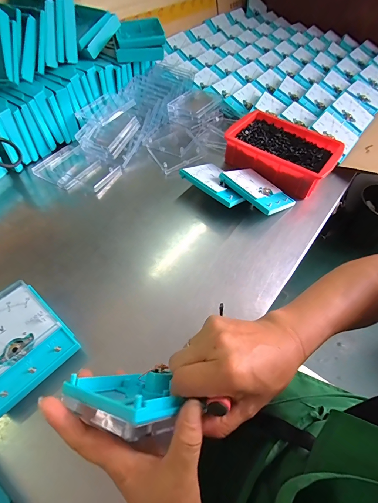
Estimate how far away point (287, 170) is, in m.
0.522
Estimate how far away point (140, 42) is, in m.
0.585
